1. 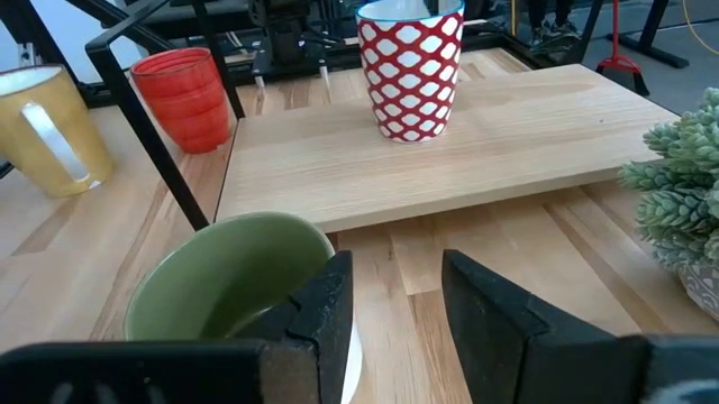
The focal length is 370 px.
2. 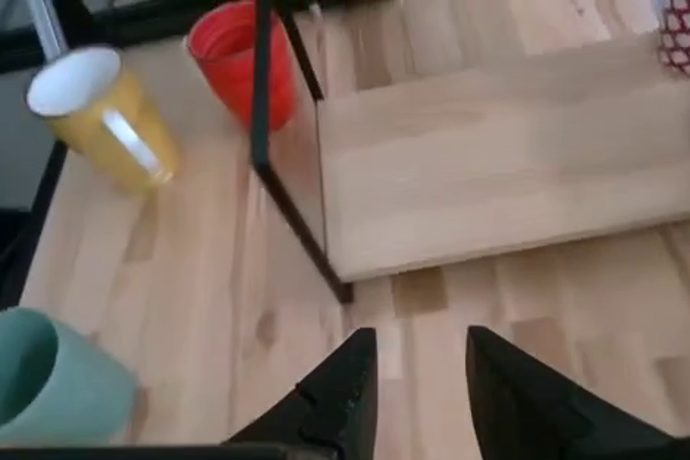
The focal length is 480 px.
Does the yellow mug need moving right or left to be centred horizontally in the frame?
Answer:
Right
